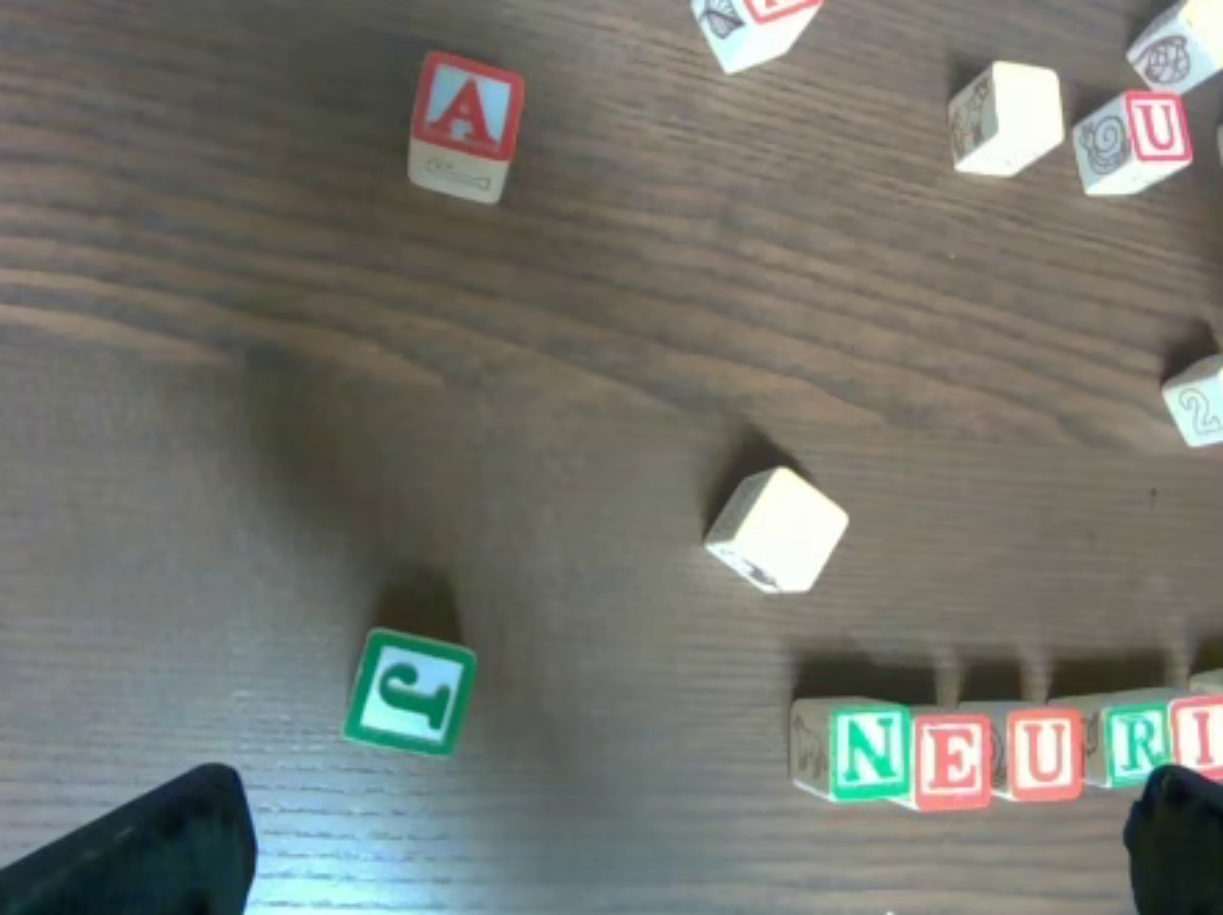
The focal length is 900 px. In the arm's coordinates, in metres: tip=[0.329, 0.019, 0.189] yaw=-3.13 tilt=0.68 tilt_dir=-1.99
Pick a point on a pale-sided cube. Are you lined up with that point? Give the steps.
Pale-sided cube: pixel (1005, 112)
Going straight down, the gripper lands at: (471, 695)
Offset right in the image ≈ 0.179 m
Offset up in the image ≈ 0.214 m
Image right, in the arm's axes = (cos(yaw), sin(yaw)) = (cos(-3.13), sin(-3.13)) = (-1.000, -0.012)
Image up, in the arm's axes = (-sin(yaw), cos(yaw)) = (0.012, -1.000)
Move = offset right × image right + offset up × image up = 0.179 × (-1.000, -0.012) + 0.214 × (0.012, -1.000) = (-0.176, -0.216) m
New position = tip + move = (0.329, 0.019) + (-0.176, -0.216) = (0.153, -0.197) m
Distance to move = √((-0.176)² + (-0.216)²) = 0.279 m
Lined up (within 0.02 m)? 0.279 ≥ 0.02, so no
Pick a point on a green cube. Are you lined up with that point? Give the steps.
Green cube: pixel (414, 677)
Going straight down, the gripper lands at: (471, 695)
Offset right in the image ≈ -0.019 m
Offset up in the image ≈ 0.006 m
Image right, in the arm's axes = (cos(yaw), sin(yaw)) = (cos(-3.13), sin(-3.13)) = (-1.000, -0.012)
Image up, in the arm's axes = (-sin(yaw), cos(yaw)) = (0.012, -1.000)
Move = offset right × image right + offset up × image up = -0.019 × (-1.000, -0.012) + 0.006 × (0.012, -1.000) = (0.019, -0.006) m
New position = tip + move = (0.329, 0.019) + (0.019, -0.006) = (0.348, 0.013) m
Distance to move = √(0.019² + (-0.006)²) = 0.01992 m
Lined up (within 0.02 m)? 0.01992 < 0.02, so yes
